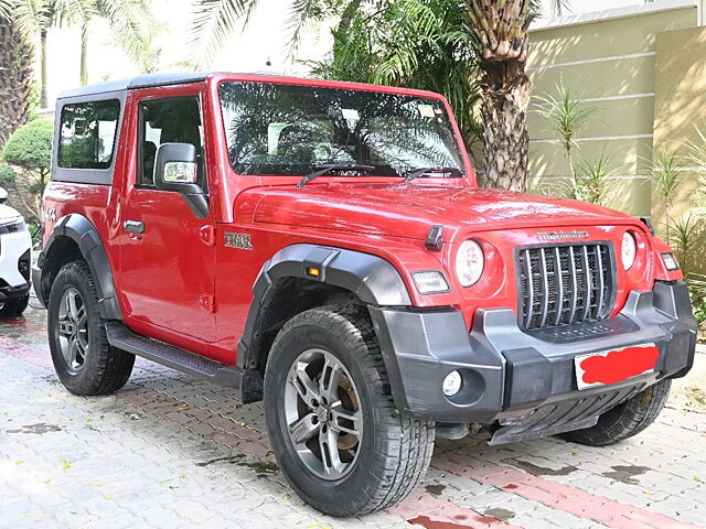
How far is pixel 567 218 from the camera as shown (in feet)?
12.4

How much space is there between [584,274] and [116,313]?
9.46 ft

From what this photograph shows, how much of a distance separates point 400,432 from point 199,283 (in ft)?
5.17

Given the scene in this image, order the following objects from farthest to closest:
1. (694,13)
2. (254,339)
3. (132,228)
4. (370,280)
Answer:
(694,13) > (132,228) > (254,339) > (370,280)

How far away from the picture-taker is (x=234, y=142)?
14.3 feet

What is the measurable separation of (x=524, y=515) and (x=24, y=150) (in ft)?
46.4

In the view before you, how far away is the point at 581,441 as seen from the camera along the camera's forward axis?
15.5ft

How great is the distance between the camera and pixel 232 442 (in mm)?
4777

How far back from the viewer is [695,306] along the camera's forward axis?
7758mm

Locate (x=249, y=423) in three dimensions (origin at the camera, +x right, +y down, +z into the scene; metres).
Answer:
(-0.63, 0.97, 5.12)

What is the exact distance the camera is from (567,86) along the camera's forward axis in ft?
29.9

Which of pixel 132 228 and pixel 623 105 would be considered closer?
pixel 132 228

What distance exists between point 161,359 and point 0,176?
14.4m

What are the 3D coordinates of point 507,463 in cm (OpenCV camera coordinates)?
(82, 105, 444)

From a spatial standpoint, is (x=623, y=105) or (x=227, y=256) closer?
(x=227, y=256)

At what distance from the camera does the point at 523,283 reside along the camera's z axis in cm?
356

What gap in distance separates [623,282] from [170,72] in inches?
109

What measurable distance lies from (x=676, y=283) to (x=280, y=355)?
1959mm

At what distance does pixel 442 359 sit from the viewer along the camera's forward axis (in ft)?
10.5

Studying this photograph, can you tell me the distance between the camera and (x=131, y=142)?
5.10 meters

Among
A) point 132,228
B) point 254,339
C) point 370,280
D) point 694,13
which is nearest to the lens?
point 370,280

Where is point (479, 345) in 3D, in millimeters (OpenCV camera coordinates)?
(495, 318, 3295)
